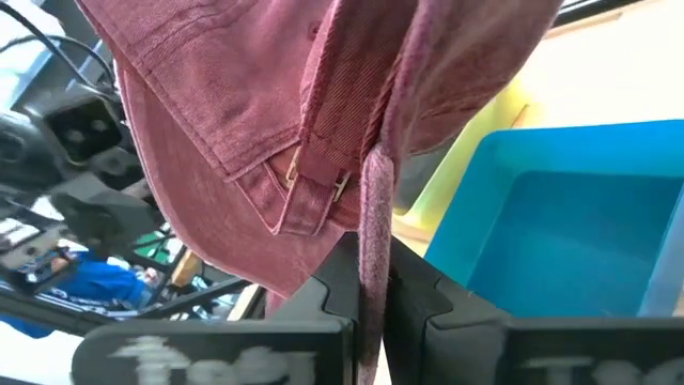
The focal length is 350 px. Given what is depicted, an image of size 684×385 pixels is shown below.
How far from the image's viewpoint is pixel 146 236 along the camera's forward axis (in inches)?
8.94

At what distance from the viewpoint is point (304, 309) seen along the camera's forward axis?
0.202ft

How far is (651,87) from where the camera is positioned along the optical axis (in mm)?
338

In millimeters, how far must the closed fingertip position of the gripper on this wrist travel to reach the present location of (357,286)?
39

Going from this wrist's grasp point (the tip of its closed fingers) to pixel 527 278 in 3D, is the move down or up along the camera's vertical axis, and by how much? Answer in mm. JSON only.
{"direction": "down", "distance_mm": 67}

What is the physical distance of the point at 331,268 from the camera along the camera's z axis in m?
0.08

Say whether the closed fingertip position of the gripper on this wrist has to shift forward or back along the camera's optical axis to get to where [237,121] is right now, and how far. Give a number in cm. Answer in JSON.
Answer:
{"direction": "forward", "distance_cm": 2.6}

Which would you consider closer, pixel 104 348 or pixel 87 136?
pixel 104 348

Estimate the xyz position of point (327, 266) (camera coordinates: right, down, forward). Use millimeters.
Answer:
(-3, 17, 80)

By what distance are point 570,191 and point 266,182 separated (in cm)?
33.9

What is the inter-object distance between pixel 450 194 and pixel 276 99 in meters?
0.35

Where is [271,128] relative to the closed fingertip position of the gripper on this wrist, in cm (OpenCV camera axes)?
(-3.7, -4.3, 2.7)

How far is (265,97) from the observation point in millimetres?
139

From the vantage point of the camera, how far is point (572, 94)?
40.7 cm

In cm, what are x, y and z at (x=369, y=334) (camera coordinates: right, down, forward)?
(0.6, 3.2, 7.8)

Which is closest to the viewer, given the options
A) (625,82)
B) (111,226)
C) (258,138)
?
(258,138)

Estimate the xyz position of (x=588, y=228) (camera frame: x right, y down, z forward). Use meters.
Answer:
(0.229, 0.033, 0.320)

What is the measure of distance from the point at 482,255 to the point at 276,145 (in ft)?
1.09

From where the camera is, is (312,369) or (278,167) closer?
(312,369)

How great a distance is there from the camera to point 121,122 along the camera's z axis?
27.6 centimetres

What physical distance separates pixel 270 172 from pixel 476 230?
323 mm

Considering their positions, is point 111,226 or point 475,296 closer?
point 475,296

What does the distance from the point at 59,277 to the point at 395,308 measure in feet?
0.89

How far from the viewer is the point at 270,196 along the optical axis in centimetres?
13.7

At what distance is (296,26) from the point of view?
14.2 centimetres

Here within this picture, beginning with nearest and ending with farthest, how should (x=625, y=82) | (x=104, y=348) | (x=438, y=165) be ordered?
(x=104, y=348) → (x=625, y=82) → (x=438, y=165)

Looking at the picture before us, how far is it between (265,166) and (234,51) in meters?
0.05
